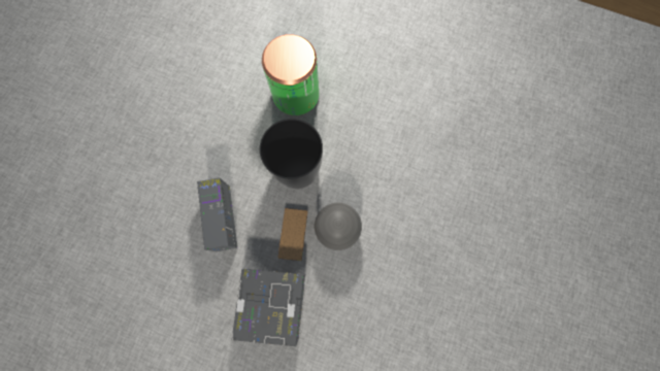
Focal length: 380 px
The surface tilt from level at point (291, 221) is 0 degrees.
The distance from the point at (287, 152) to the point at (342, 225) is 16 centimetres.
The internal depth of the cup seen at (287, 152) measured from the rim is 10 centimetres.
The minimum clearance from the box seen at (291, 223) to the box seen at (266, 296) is 2 centimetres.
